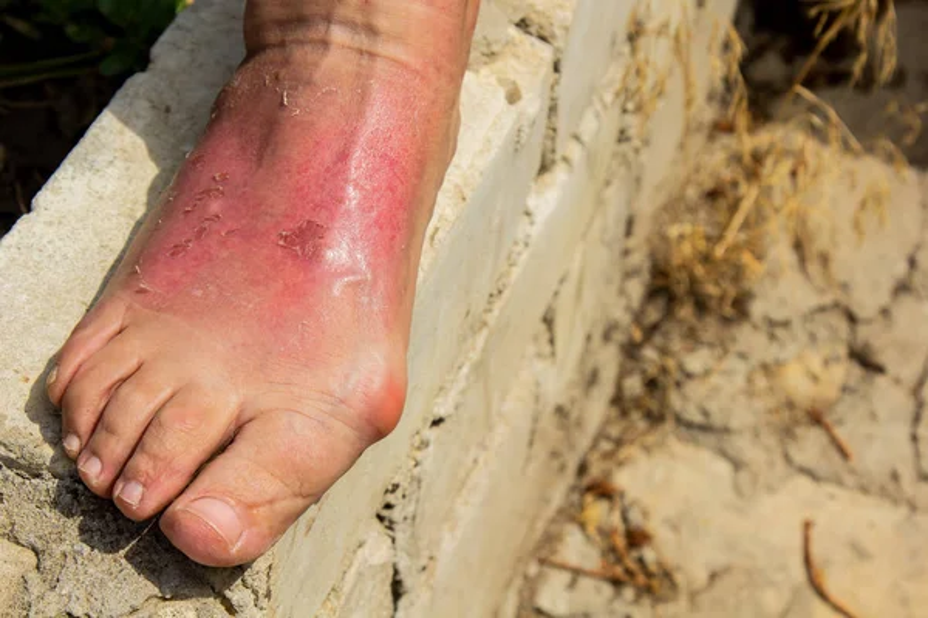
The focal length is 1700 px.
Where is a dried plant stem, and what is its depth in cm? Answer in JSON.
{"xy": [588, 572], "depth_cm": 70.1}
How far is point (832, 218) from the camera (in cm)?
78.5
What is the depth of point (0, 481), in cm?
41.1
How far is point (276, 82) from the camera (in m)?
0.452
